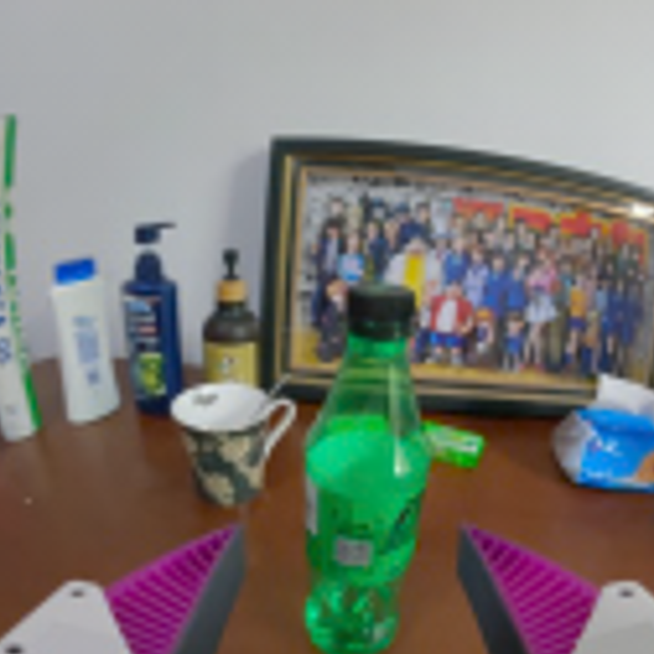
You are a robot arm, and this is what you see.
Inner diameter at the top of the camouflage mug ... 9 cm
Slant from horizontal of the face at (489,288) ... 79°
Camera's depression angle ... 17°
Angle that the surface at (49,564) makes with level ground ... 0°
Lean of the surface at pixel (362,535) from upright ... 3°
